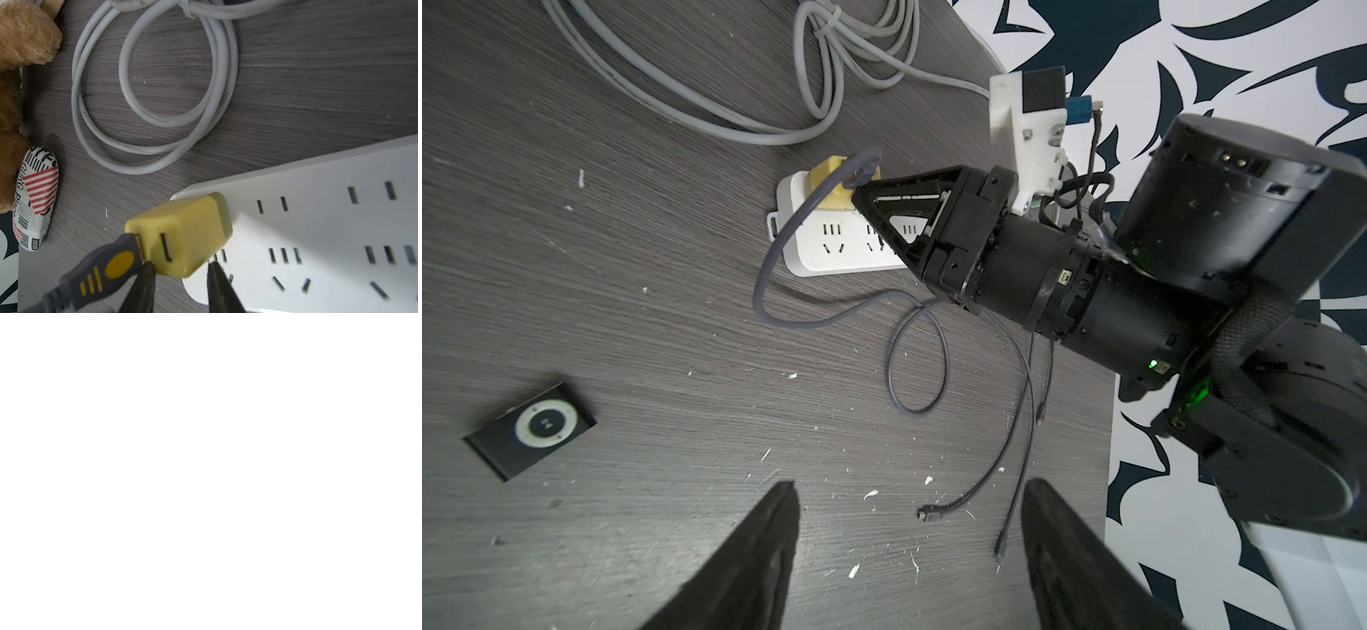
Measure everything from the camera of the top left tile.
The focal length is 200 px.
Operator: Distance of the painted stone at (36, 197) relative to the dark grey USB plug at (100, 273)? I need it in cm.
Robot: Approx. 24.8cm.
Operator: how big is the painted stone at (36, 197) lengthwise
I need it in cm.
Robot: Approx. 15.2cm.
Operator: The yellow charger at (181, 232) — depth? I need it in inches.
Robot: Approx. 3.4in.
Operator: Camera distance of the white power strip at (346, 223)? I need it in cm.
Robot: Approx. 9.2cm.
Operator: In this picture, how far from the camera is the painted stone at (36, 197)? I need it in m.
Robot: Approx. 0.269m.
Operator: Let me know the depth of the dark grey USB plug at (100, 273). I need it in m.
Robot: Approx. 0.081m.
